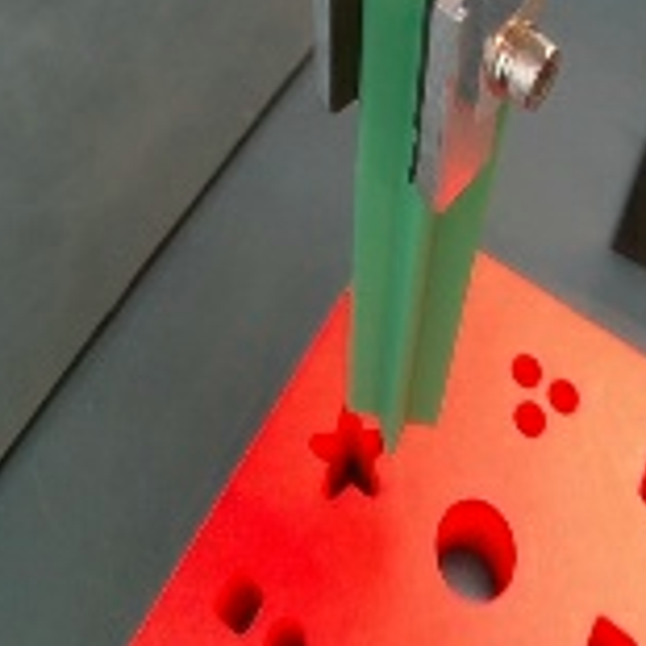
what depth is the surface at x=72, y=431 at
(A) 385 millimetres
(B) 549 millimetres
(C) 781 millimetres
A
Depth reading at the surface at x=552, y=435?
(A) 176 millimetres
(B) 309 millimetres
(C) 543 millimetres
(D) 953 millimetres
B
closer to camera: the surface at x=85, y=623 or the surface at x=631, y=489?
(A) the surface at x=85, y=623
(B) the surface at x=631, y=489
B
The surface at x=618, y=431 and the surface at x=85, y=623: distance?
(A) 193 millimetres
(B) 272 millimetres
(C) 137 millimetres
(D) 382 millimetres
B
